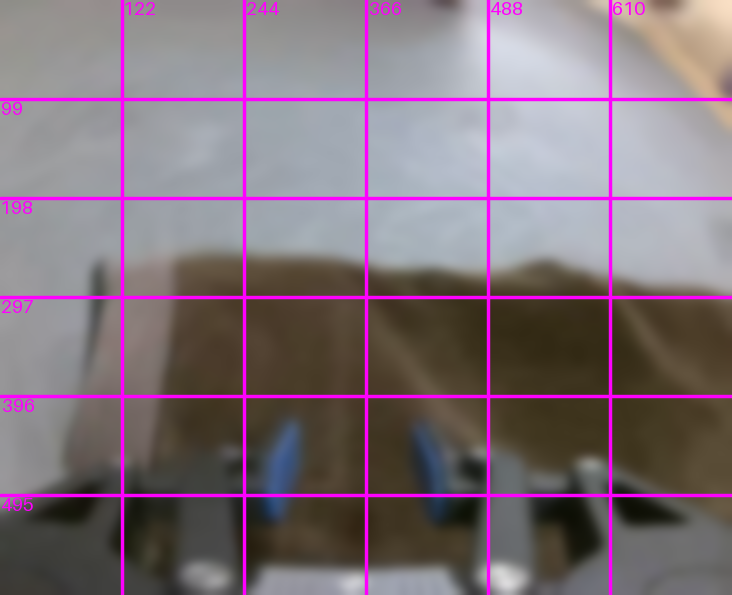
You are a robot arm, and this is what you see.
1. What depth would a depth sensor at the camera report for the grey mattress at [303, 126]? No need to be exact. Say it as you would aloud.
forty centimetres
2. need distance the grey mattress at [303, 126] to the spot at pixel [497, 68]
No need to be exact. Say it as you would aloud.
thirty-six centimetres
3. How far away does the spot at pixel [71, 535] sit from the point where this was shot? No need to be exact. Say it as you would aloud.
six centimetres
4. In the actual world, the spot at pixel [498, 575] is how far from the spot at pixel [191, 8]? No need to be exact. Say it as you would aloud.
sixty-two centimetres
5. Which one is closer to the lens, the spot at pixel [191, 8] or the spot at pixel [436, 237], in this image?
the spot at pixel [436, 237]
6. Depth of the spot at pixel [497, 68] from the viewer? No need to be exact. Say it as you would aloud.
sixty-one centimetres
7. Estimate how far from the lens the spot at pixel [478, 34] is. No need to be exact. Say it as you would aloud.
sixty-nine centimetres
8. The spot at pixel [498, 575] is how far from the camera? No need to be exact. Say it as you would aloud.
six centimetres
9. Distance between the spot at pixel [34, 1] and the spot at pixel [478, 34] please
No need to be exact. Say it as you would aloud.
sixty-three centimetres
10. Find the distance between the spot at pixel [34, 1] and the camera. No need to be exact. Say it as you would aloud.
forty-four centimetres
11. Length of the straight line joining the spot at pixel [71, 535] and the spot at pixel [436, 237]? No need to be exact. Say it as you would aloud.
thirty-two centimetres
